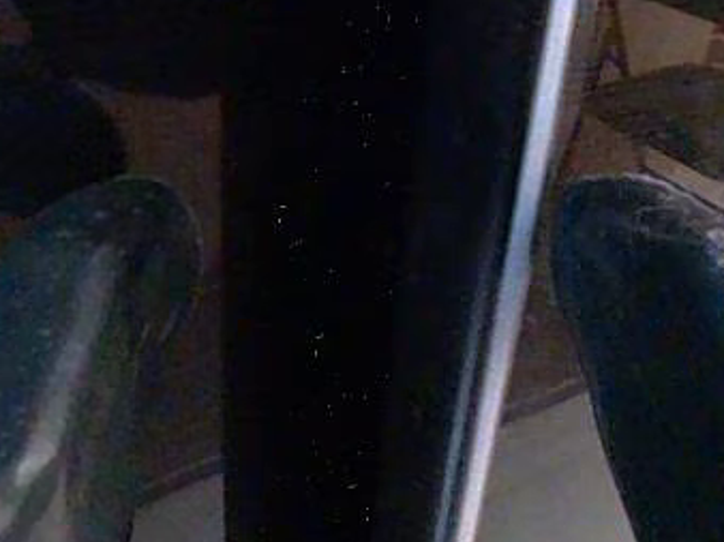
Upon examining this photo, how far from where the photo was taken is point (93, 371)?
0.217ft

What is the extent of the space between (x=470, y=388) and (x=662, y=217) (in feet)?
0.124

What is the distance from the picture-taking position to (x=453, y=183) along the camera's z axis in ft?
0.327

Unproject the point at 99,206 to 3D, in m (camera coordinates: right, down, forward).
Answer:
(-0.027, -0.007, 0.089)

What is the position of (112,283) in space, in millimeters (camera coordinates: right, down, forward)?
(-22, 1, 77)

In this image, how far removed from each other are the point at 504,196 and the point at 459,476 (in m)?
0.047

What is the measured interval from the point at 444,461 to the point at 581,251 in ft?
0.141

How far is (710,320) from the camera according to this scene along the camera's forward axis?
0.228ft

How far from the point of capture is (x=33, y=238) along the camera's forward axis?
0.086 meters

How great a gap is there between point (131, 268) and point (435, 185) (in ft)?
0.122

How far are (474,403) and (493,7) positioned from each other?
1.99 inches

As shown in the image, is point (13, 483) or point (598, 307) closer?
point (13, 483)

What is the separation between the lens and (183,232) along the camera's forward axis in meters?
0.100

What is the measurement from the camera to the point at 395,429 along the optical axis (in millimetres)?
122

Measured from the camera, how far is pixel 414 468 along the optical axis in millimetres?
123

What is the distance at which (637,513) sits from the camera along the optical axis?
84 mm

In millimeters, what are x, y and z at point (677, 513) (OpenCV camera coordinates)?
(25, 19, 72)

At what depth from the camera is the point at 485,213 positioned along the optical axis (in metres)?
0.098

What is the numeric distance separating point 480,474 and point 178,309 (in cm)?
5.4
